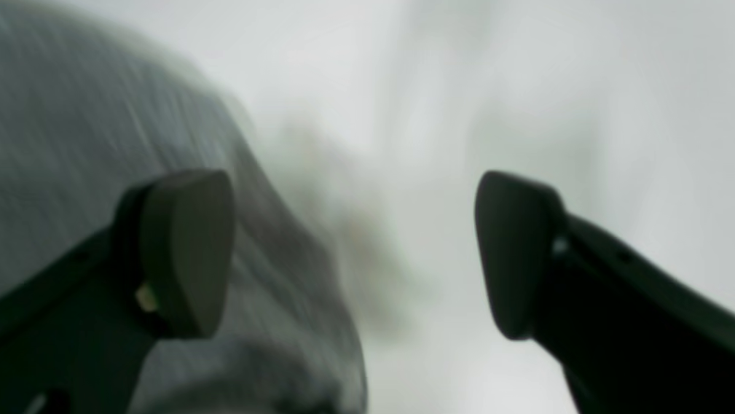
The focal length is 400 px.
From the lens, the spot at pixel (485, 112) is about 8 inches away.
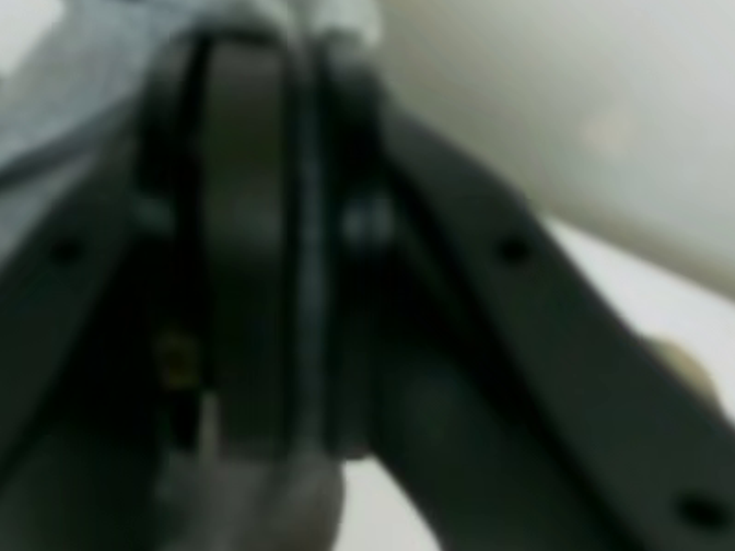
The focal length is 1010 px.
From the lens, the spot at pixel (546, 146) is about 24 inches away.
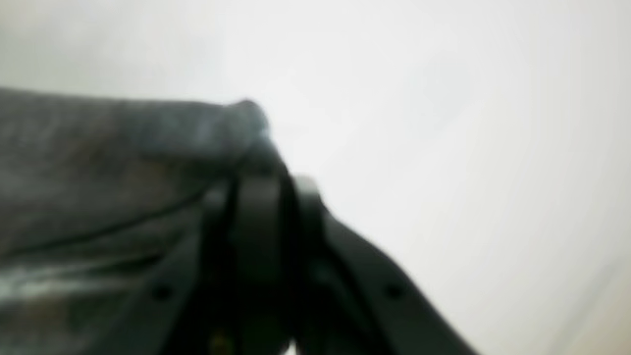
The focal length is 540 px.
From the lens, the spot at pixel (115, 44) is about 17 inches away.
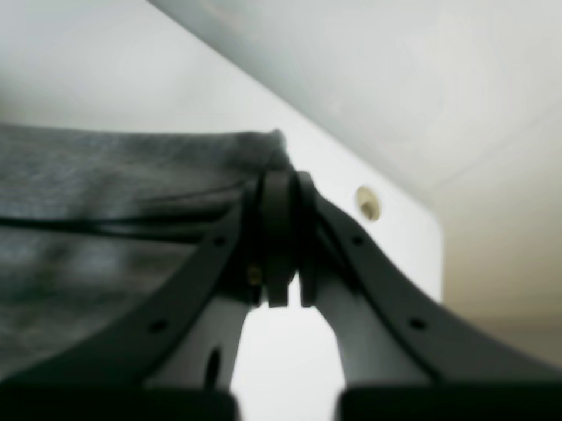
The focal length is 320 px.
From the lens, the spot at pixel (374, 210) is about 23 inches away.
